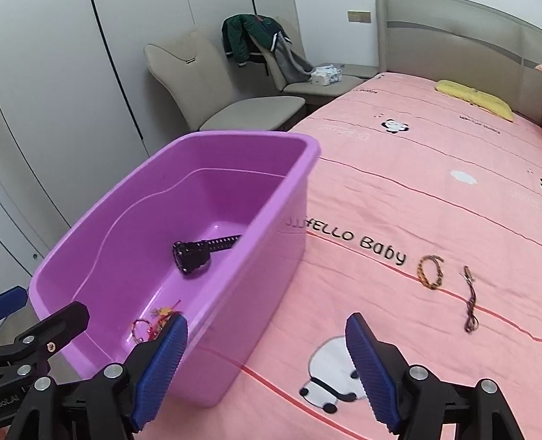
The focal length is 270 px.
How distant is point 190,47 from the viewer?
1027 millimetres

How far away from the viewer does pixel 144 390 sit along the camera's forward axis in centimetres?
6.1

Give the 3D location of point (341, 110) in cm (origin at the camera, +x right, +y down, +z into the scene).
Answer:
(25.7, -41.0, 89.8)

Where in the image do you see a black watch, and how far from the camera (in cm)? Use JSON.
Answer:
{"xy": [196, 253], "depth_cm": 40.7}

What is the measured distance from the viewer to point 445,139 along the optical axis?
2.290 feet

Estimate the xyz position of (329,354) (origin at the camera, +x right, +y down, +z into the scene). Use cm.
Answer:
(7.5, 16.7, 29.7)

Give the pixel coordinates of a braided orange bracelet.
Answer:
(432, 270)

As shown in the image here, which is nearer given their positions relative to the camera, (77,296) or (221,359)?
(221,359)

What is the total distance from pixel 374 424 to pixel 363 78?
1.688 meters

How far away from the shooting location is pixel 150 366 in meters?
0.070

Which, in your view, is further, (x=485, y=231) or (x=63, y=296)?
(x=485, y=231)

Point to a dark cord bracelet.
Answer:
[470,302]

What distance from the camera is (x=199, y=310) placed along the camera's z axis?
0.540ft

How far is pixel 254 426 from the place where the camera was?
0.238m

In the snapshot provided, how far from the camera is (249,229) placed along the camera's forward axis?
215mm

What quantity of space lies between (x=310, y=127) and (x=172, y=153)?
1.701ft

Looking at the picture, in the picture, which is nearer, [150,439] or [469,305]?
[150,439]

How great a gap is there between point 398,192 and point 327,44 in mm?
1795

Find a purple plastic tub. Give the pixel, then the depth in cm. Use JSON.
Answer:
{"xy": [265, 238], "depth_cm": 21.6}

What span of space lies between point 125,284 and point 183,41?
1.169 metres

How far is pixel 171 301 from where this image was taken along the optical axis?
39.0 centimetres
